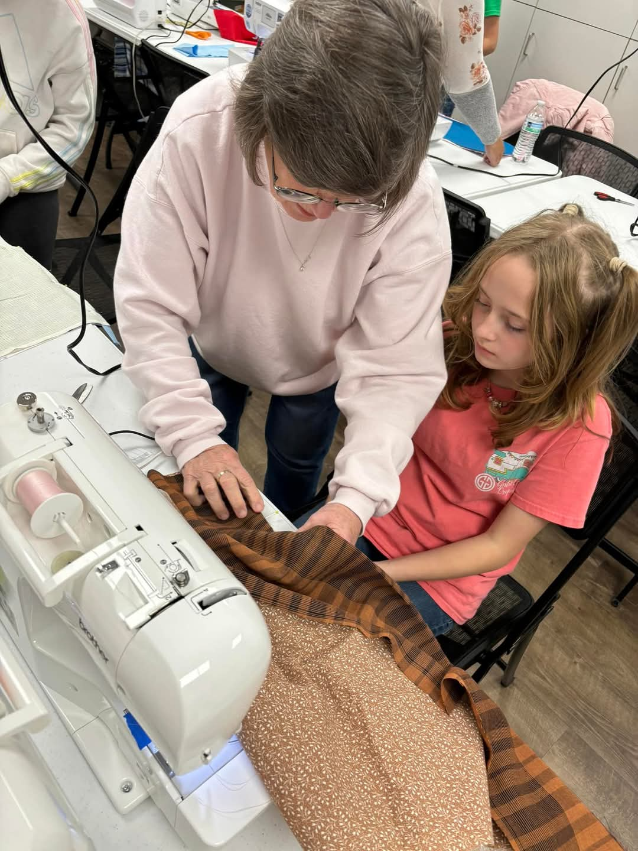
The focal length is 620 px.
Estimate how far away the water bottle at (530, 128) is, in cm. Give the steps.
Edge pixels: (543, 101), (517, 162)
Physical size across the line of sight ≈ 25.1 cm
Apparent size = sqrt((543 - 517)^2 + (162 - 101)^2) = 66 px
Distance = focal length * physical size / apparent size = 620 * 25.1 / 66 = 235.8 cm
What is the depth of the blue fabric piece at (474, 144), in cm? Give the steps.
Edge pixels: (448, 129), (510, 155)
Physical size across the line of sight ≈ 27.0 cm
Apparent size = sqrt((510 - 448)^2 + (155 - 129)^2) = 67 px
Distance = focal length * physical size / apparent size = 620 * 27.0 / 67 = 249.9 cm
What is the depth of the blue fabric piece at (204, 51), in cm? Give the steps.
Edge pixels: (173, 49), (229, 50)
Physical size across the line of sight ≈ 24.7 cm
Apparent size = sqrt((229 - 173)^2 + (50 - 49)^2) = 56 px
Distance = focal length * physical size / apparent size = 620 * 24.7 / 56 = 273.5 cm
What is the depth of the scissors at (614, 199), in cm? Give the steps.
Edge pixels: (593, 195), (633, 204)
Physical size across the line of sight ≈ 15.3 cm
Apparent size = sqrt((633 - 593)^2 + (204 - 195)^2) = 41 px
Distance = focal length * physical size / apparent size = 620 * 15.3 / 41 = 231.4 cm
